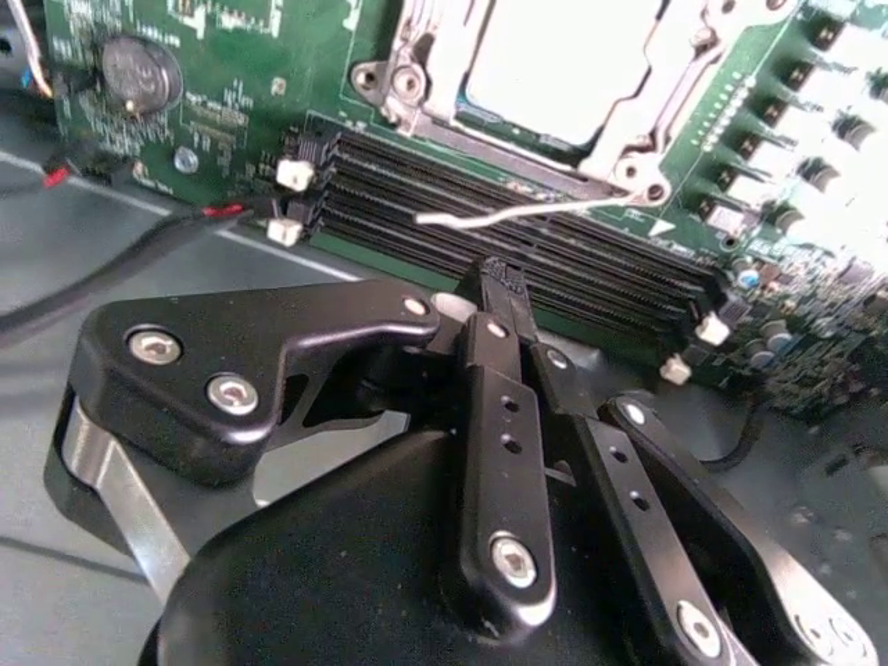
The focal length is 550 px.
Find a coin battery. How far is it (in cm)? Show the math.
Position in the image: (140, 72)
Edge pixels: (103, 82), (178, 63)
Size in pixels = sqrt((178 - 103)**2 + (82 - 63)**2) = 77 px
True size ~ 2.4 cm
Distance = focal length * true size / size in pixels = 550 * 2.4 / 77 = 17.1 cm
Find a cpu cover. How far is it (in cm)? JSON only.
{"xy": [447, 86], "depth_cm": 15.3}
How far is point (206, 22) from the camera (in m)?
0.157
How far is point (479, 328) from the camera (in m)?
0.118
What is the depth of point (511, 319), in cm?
13.5
